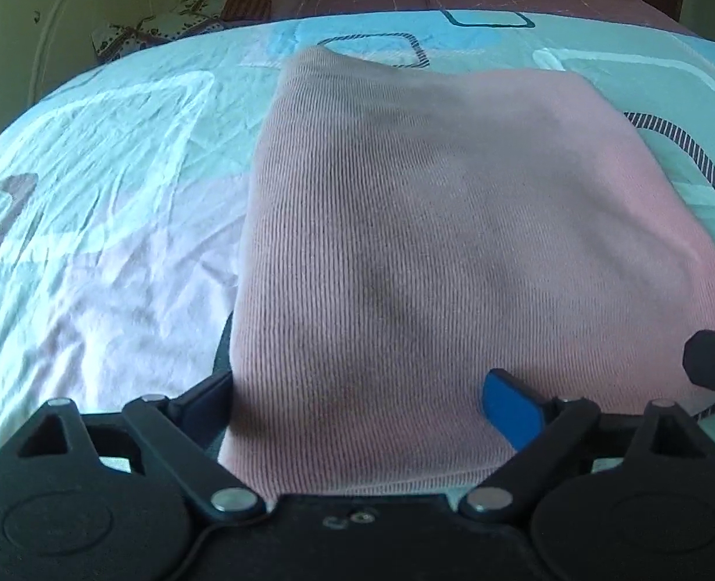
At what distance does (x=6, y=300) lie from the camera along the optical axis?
21.7cm

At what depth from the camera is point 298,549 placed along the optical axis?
5.2 centimetres

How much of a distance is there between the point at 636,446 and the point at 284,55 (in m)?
0.469

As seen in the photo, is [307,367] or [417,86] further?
[417,86]

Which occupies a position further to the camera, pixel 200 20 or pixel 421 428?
pixel 200 20

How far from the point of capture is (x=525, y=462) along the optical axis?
71 mm

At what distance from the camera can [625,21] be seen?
1037mm

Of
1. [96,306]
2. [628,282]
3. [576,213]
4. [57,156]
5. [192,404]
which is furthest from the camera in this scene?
[57,156]

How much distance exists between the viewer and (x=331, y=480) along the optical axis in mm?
129

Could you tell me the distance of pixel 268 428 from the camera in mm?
130

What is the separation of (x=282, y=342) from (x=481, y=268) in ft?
0.265

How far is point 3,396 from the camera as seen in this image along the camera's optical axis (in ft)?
0.581

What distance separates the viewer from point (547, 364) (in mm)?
148

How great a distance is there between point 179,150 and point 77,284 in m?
0.142

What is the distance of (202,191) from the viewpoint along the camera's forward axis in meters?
0.277

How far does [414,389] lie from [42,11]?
3.518 ft

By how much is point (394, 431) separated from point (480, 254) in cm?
7.8

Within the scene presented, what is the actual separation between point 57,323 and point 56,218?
111 mm

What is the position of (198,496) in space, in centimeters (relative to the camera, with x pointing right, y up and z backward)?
(-2.5, -3.3, -6.1)

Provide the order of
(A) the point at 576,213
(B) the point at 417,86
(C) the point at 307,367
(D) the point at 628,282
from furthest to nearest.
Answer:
1. (B) the point at 417,86
2. (A) the point at 576,213
3. (D) the point at 628,282
4. (C) the point at 307,367

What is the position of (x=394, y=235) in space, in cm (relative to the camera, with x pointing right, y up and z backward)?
(1.4, 2.1, -16.4)

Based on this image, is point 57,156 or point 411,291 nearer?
point 411,291

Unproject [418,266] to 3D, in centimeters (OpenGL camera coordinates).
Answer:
(2.3, 0.9, -15.9)
